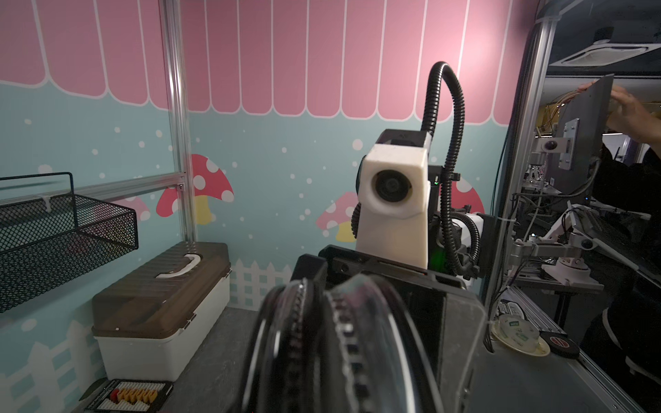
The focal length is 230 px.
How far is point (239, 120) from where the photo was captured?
736 mm

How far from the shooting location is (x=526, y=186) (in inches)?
24.87

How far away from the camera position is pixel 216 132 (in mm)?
755

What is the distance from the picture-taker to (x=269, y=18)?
0.662m

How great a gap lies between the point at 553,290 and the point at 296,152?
1.278 metres

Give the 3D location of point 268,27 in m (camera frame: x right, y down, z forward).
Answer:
(-0.189, -0.470, 0.667)

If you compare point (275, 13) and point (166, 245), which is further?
point (166, 245)

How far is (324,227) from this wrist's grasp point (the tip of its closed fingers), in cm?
67.1

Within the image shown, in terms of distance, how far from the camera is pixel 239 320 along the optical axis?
2.507ft

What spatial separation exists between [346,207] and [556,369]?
2.379 feet

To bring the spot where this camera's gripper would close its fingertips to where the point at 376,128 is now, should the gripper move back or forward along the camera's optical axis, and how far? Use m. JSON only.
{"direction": "forward", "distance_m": 0.583}

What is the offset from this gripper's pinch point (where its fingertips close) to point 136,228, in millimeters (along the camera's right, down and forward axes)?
(-404, 4, 378)

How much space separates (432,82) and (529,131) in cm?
63.3

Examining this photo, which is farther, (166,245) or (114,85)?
(166,245)

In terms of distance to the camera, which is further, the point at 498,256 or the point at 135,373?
the point at 498,256

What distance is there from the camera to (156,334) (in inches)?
20.50

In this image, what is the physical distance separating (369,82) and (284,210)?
17.77 inches

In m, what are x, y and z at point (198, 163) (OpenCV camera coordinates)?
(-0.459, -0.117, 0.788)

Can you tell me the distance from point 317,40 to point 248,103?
0.272m

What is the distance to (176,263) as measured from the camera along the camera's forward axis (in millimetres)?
666

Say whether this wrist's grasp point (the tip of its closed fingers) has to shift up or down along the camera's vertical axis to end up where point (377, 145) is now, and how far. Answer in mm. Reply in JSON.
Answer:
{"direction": "up", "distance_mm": 79}

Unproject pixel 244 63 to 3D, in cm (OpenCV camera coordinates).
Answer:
(-26.8, -38.8, 69.8)

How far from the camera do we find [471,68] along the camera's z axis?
0.617 meters

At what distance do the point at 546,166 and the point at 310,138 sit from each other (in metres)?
0.661

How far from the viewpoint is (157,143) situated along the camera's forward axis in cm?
70.2
